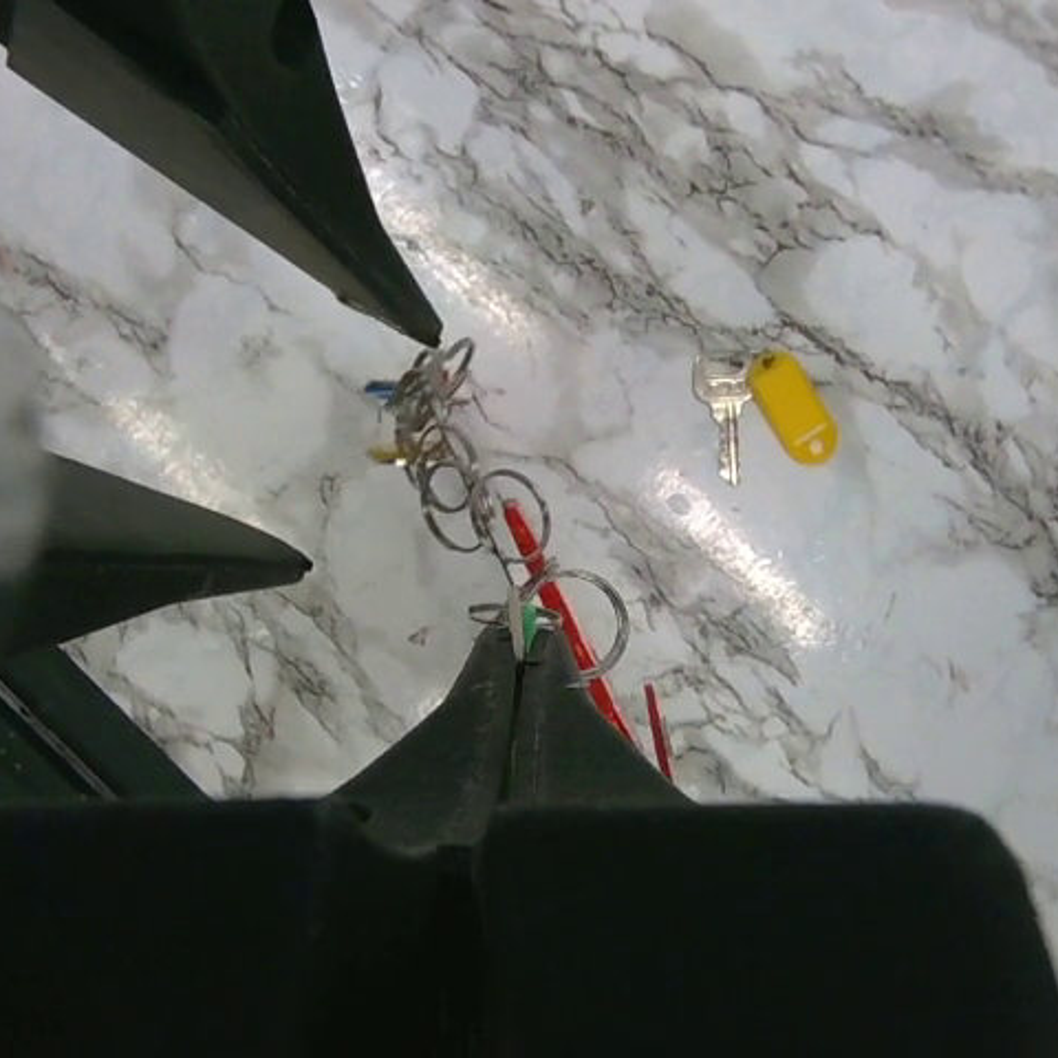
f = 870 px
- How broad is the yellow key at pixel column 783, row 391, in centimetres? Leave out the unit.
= 2.2
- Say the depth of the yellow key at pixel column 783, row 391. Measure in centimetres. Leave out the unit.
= 34.1
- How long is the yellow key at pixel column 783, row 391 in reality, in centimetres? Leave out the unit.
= 4.9
